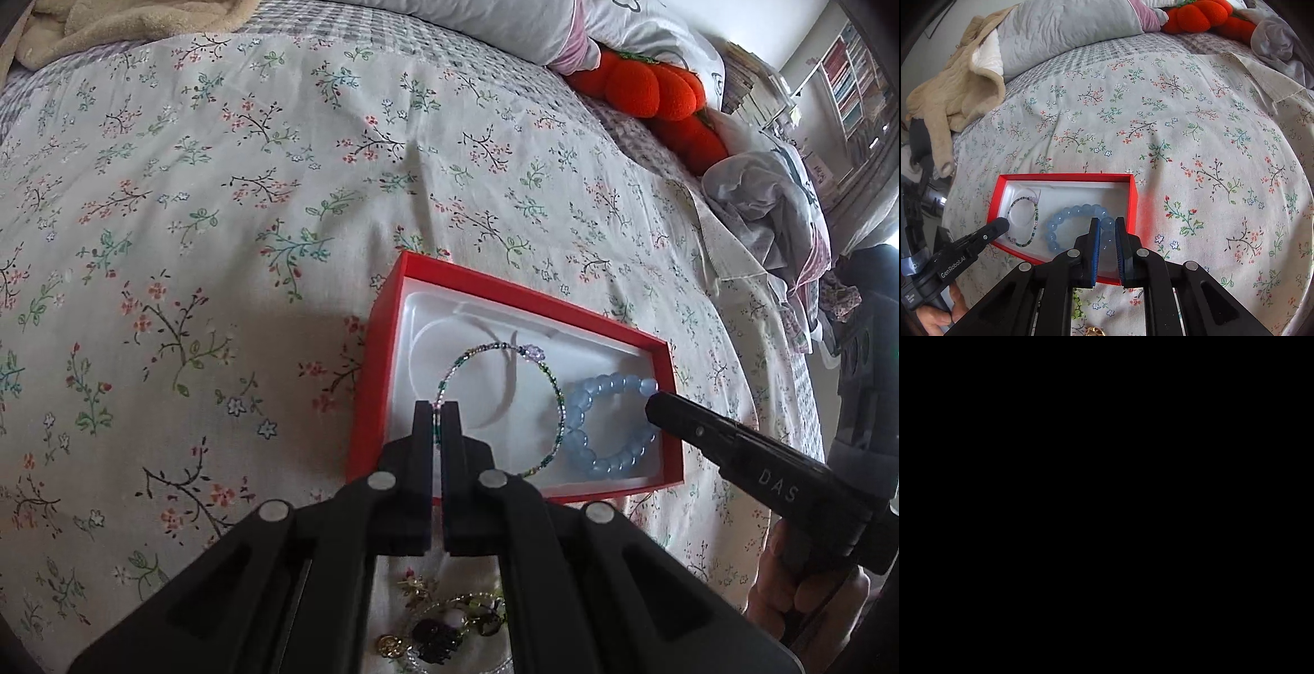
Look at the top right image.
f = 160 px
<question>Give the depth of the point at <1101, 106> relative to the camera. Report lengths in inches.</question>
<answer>11.1 inches</answer>
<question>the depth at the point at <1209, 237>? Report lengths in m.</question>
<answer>0.137 metres</answer>
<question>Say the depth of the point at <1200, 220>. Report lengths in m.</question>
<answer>0.148 metres</answer>
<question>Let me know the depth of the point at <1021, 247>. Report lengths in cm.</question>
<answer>15.0 centimetres</answer>
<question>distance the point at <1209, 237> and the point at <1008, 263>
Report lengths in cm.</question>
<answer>28.4 centimetres</answer>
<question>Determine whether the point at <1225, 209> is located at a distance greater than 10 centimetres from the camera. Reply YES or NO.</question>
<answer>YES</answer>
